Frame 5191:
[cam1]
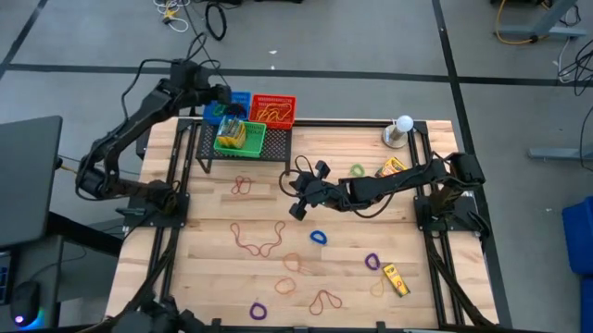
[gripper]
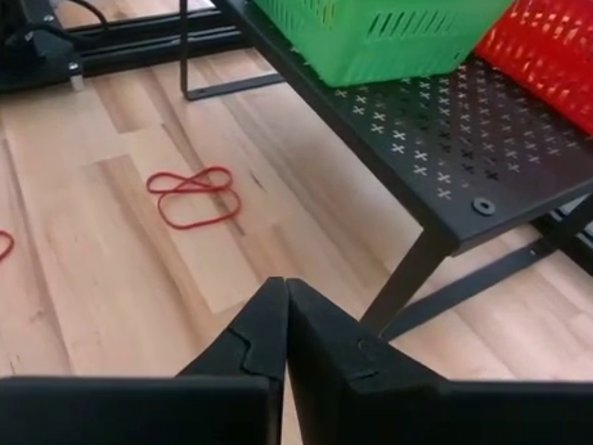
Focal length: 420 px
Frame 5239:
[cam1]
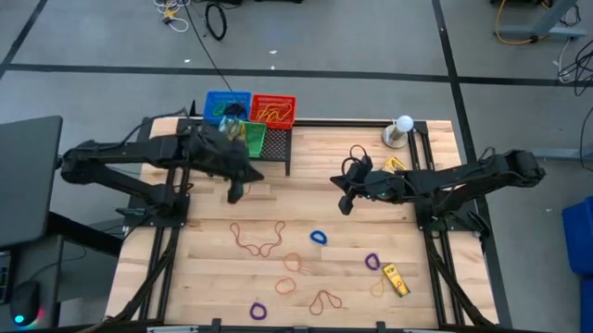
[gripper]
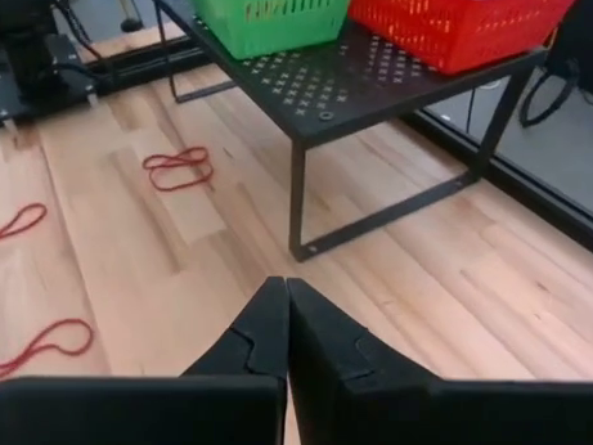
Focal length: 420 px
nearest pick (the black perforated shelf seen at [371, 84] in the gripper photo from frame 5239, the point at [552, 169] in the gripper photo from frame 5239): black perforated shelf seen at [371, 84] in the gripper photo from frame 5239
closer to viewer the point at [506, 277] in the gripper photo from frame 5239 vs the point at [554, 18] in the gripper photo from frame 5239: point at [554, 18] in the gripper photo from frame 5239
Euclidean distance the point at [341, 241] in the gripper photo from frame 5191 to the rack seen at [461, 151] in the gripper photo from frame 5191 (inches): 6
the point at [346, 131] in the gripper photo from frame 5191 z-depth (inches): 9
